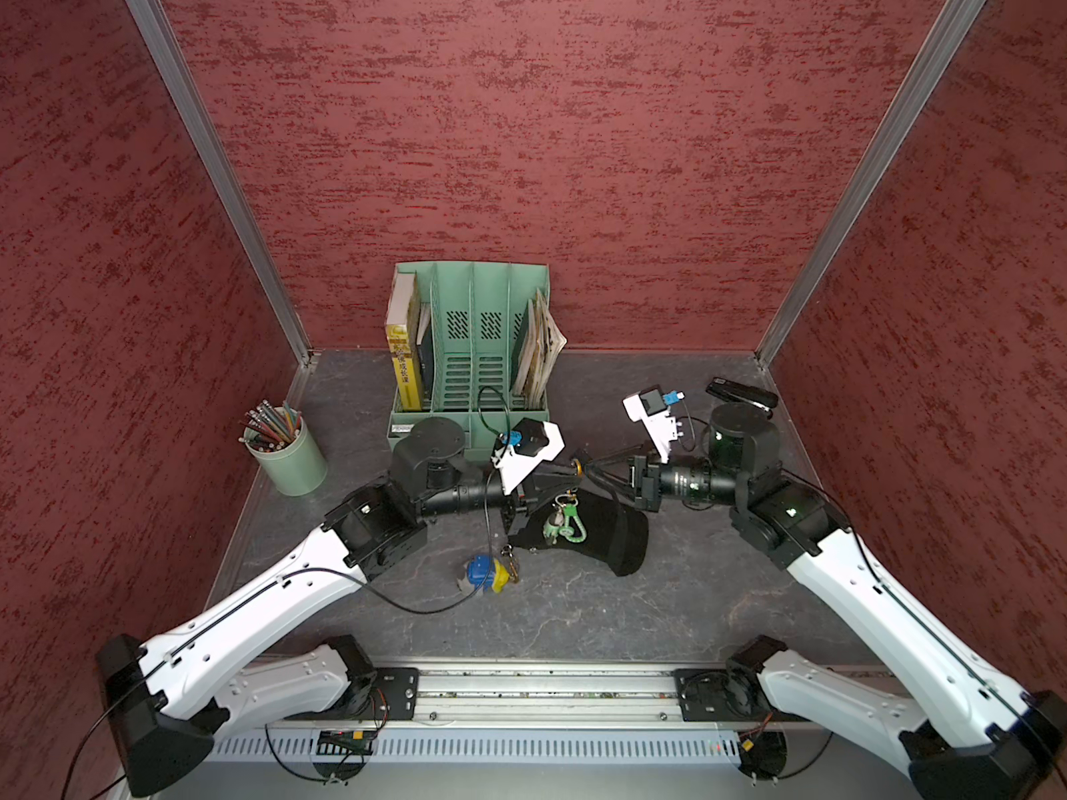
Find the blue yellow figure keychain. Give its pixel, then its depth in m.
(487, 575), 0.826 m
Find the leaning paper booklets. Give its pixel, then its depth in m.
(545, 341), 0.953 m
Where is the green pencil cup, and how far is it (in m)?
(284, 449), 0.860 m
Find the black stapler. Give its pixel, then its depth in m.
(760, 403), 1.088 m
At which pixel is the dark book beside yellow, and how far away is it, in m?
(424, 343), 0.998 m
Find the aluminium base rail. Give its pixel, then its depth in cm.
(467, 709), 74.9 cm
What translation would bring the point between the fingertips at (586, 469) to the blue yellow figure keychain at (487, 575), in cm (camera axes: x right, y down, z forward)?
-14.3, 20.9, 17.6
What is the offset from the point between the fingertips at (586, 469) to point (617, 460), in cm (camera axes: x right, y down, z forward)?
3.4, -1.6, -3.2
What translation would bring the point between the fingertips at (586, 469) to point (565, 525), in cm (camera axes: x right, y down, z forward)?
-2.7, 8.0, 1.7
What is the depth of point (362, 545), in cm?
47.1
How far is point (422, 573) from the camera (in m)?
0.883
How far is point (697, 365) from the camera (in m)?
1.219
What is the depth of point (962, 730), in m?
0.396
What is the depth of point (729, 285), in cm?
111.3
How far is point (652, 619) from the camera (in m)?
0.833
